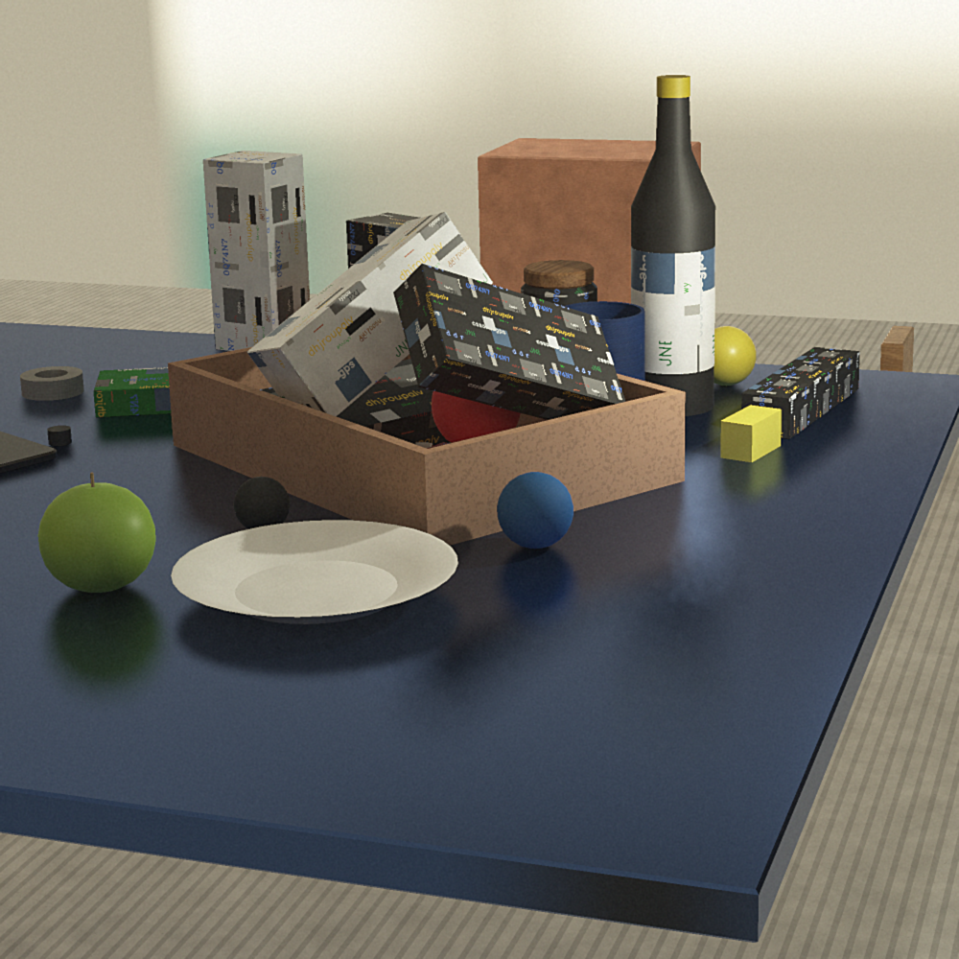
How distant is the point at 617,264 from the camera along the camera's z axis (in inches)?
175.50

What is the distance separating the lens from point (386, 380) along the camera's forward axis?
1.770m

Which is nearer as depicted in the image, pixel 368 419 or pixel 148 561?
pixel 148 561

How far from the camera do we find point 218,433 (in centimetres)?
172.0

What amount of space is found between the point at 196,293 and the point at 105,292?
1.057 feet

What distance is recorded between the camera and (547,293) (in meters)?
1.869

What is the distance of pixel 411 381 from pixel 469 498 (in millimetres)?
285

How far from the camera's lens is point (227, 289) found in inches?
82.80

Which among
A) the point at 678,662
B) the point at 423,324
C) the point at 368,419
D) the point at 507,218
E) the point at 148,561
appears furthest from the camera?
the point at 507,218

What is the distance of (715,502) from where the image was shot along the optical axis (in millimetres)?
1596

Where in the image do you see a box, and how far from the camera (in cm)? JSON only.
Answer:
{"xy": [503, 346], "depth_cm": 157.8}

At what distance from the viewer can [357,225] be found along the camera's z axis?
198.2 cm

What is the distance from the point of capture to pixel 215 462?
5.690 feet

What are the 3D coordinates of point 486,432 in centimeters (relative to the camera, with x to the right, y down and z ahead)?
(0.6, -3.7, 161.8)

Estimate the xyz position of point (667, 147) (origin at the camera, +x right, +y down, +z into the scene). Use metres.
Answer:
(0.167, -0.294, 1.788)

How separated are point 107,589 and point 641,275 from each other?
62.4 cm

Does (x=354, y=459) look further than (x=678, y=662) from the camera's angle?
Yes

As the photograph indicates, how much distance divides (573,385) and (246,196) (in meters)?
0.587
